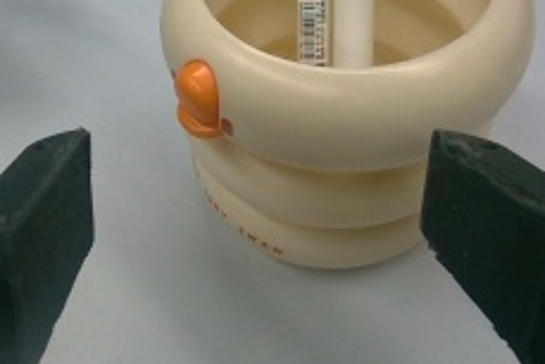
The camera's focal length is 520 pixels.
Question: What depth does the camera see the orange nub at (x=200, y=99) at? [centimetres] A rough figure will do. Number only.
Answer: 13

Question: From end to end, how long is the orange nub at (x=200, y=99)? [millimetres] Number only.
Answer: 20

